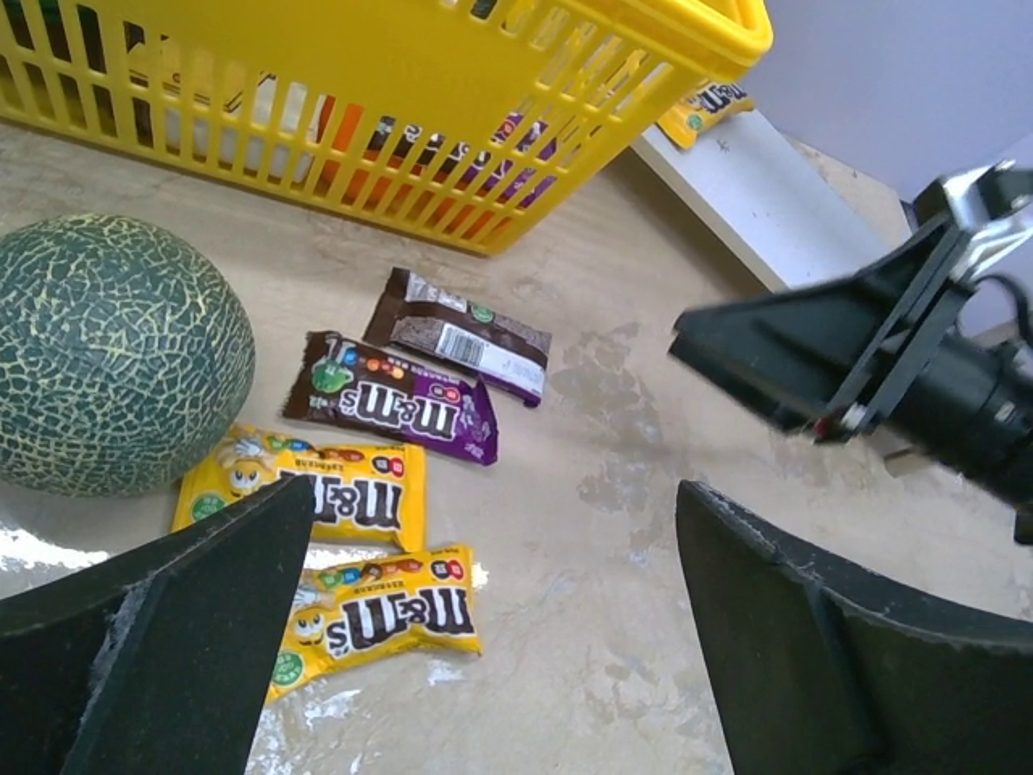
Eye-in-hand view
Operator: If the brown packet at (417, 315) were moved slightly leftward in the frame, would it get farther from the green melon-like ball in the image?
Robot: no
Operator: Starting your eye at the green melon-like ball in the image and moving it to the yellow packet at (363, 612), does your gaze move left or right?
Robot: right
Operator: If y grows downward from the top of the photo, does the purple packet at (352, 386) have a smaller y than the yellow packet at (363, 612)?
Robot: yes
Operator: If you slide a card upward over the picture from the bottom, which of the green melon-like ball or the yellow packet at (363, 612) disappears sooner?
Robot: the yellow packet
